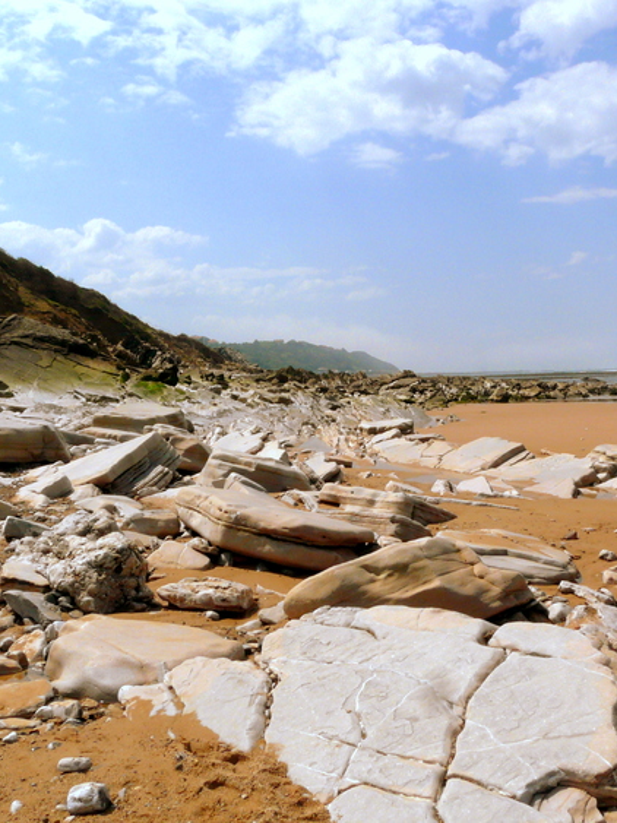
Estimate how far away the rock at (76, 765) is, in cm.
245.1
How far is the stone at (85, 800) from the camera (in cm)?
223.2
